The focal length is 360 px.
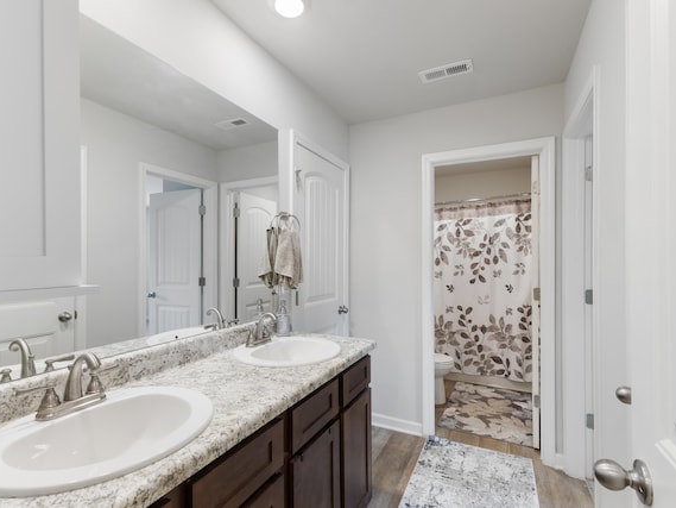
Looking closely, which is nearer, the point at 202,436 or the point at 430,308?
the point at 202,436

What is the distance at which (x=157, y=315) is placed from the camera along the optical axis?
1.36m

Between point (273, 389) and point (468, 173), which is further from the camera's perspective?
point (468, 173)

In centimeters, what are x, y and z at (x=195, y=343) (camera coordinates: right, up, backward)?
(-58, -36, -143)

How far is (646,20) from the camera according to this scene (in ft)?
1.94

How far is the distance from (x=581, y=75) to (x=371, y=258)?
64.3 inches

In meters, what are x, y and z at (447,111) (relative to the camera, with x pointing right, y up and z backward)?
(0.77, 1.01, -2.53)

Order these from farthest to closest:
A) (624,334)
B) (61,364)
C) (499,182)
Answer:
(499,182) → (624,334) → (61,364)

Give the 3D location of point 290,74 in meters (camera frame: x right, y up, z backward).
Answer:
(-0.28, 1.07, -2.11)

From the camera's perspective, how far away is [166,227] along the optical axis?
1400 mm

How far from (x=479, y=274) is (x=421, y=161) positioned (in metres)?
1.55

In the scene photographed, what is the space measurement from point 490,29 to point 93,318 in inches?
82.5

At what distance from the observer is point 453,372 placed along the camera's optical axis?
369 centimetres

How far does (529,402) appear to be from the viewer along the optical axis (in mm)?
3098

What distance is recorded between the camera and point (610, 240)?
4.43ft

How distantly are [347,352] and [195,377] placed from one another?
0.64m

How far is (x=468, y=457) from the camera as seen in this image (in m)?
2.24

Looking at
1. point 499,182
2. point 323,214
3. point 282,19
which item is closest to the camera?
point 282,19

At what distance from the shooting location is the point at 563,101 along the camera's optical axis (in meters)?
2.20

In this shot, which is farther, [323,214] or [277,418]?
[323,214]

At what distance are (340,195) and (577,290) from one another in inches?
63.9

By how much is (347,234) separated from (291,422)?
1776 millimetres

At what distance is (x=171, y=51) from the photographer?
4.47 feet
